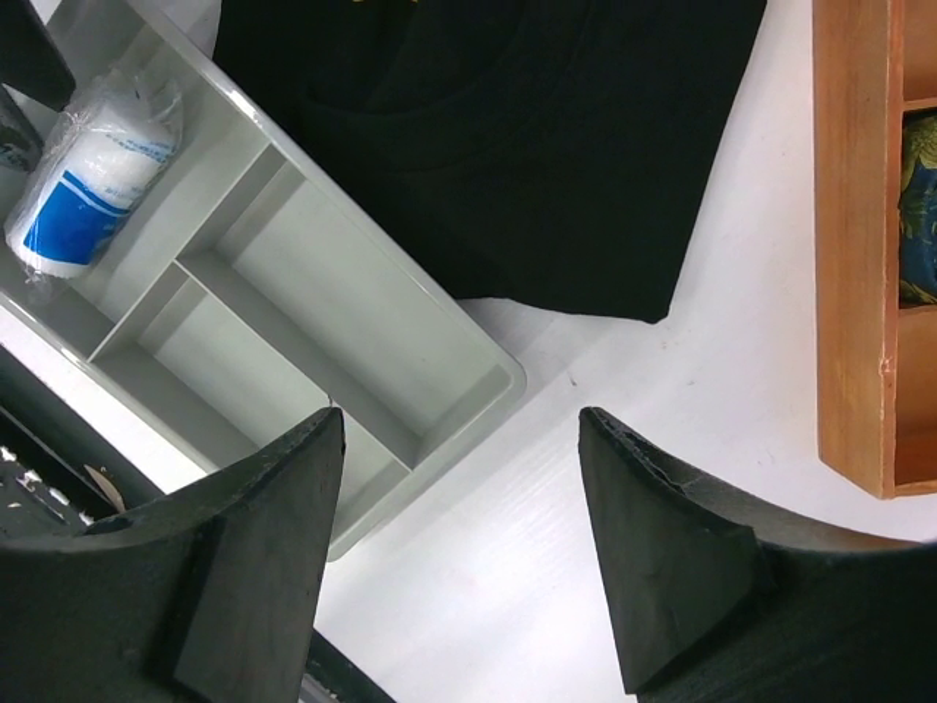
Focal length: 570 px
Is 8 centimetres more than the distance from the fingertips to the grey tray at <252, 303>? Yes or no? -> no
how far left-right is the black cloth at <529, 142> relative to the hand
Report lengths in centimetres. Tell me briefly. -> That's 2.7 centimetres to the right.
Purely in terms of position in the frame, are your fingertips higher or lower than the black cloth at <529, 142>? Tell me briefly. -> The fingertips are lower in the frame.
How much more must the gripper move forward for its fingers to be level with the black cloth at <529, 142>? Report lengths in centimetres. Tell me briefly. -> I'd say 13.5 centimetres.
